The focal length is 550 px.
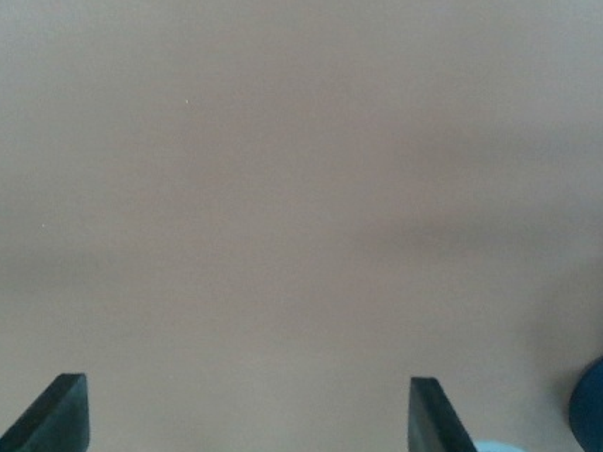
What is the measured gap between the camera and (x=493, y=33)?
0.508 meters

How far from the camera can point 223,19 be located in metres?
0.497

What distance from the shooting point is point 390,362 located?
627mm

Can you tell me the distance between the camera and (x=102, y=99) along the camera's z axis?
520 millimetres

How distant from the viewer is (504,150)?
0.546m

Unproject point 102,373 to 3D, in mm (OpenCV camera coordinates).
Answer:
(-226, 167, 625)

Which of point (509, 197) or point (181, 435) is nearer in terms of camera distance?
point (509, 197)

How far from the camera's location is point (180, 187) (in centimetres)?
55.2

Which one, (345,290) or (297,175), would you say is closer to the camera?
(297,175)

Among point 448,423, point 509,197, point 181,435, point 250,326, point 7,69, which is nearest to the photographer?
point 448,423

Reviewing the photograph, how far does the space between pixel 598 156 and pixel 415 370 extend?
300 millimetres

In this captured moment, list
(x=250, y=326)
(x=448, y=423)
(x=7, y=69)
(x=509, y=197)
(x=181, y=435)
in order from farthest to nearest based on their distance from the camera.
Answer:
(x=181, y=435) → (x=250, y=326) → (x=509, y=197) → (x=7, y=69) → (x=448, y=423)

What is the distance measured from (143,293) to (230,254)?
106 millimetres

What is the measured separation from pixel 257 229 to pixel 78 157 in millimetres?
194

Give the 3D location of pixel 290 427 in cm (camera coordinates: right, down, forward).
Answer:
(-1.4, 23.5, 65.5)

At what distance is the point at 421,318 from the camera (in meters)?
0.609

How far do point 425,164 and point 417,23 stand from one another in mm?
137

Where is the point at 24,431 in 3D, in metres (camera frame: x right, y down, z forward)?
(-0.061, 0.045, 0.120)

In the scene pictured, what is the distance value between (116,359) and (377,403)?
0.991 feet

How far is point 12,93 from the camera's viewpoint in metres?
0.516

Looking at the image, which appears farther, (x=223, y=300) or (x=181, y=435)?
(x=181, y=435)

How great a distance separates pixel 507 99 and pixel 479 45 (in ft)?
0.197

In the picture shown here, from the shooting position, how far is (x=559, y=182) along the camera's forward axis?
1.835ft
